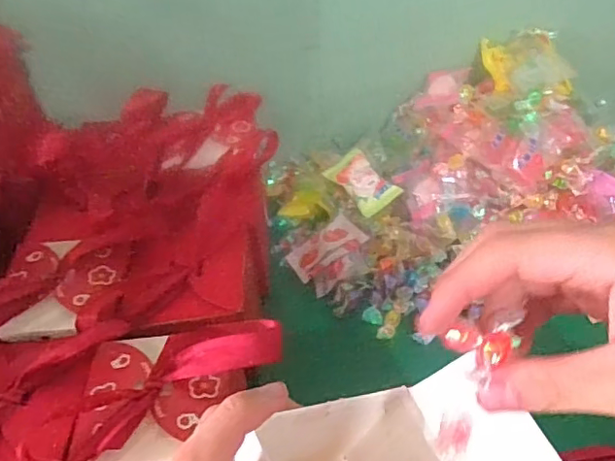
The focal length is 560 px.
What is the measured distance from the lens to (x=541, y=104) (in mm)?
472

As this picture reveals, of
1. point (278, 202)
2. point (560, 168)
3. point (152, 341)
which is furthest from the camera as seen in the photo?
point (278, 202)

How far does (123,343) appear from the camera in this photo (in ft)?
1.143

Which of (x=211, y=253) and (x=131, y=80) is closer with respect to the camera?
(x=211, y=253)

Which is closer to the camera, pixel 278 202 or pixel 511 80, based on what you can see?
pixel 511 80

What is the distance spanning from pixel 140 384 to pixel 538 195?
344 millimetres

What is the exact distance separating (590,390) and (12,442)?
29.1 cm

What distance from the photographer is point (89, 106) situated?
542mm

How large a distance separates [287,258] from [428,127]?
7.20 inches

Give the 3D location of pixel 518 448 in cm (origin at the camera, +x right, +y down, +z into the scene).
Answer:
(9.4, 9.8, 24.1)

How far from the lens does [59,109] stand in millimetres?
537

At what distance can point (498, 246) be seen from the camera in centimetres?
20.3

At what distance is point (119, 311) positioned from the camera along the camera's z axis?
37.5cm

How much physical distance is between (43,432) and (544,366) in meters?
0.265

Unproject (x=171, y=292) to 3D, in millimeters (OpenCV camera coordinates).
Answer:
(-89, 41, 386)

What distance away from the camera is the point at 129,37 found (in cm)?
52.3

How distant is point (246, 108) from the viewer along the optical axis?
536mm

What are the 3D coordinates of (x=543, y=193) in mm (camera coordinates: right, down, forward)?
(205, -32, 466)

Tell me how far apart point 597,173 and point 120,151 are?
41.4cm

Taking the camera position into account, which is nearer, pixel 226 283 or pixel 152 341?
pixel 152 341

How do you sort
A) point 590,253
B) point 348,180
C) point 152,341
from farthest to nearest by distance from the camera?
1. point 348,180
2. point 152,341
3. point 590,253

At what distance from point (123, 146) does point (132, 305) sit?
0.180m

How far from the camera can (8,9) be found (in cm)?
48.4
